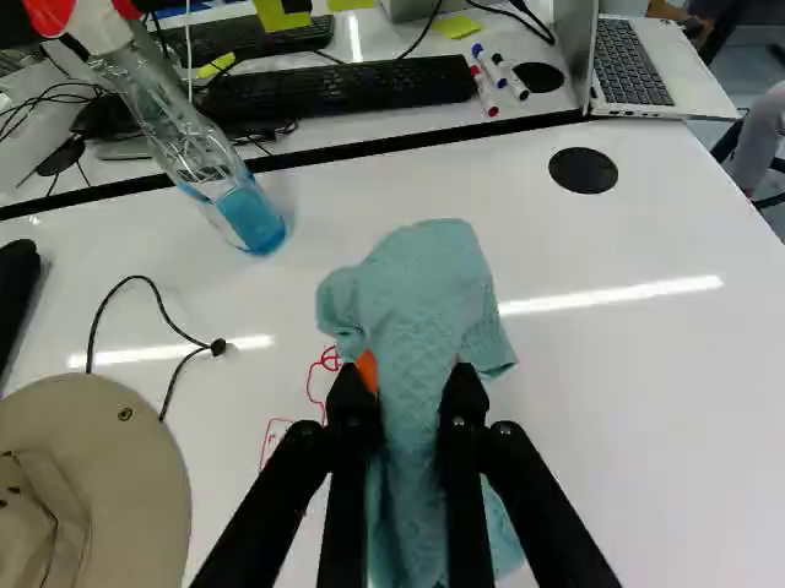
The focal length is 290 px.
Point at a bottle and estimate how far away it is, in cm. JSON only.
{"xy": [191, 150], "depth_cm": 25.9}
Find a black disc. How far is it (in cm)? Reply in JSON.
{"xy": [582, 170], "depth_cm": 40.0}
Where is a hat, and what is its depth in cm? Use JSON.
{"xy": [96, 496], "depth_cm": 25.3}
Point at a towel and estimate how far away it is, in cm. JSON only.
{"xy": [415, 305], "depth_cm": 12.5}
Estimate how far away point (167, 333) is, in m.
0.34
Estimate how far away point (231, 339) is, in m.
0.33
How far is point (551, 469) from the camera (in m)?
0.25
